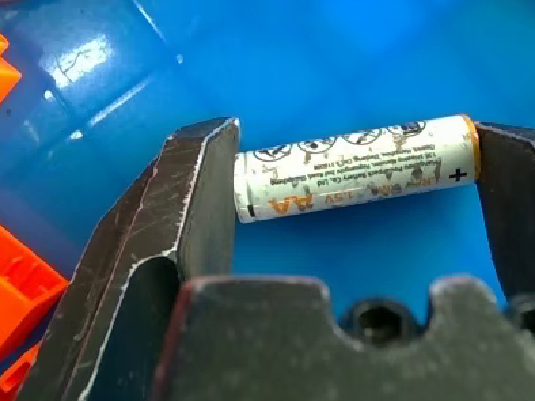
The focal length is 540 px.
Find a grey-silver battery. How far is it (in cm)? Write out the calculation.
Pixel: (356, 166)
Endpoints: (350, 134), (361, 202)
Size in pixels = √((361 - 350)² + (202 - 134)²) = 69 px
Actual size ≈ 1.4 cm
Distance = focal length × actual size / size in pixels = 540 × 1.4 / 69 = 11.0 cm
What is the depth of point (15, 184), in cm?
11.6
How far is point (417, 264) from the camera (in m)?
0.117
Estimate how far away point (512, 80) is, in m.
0.117
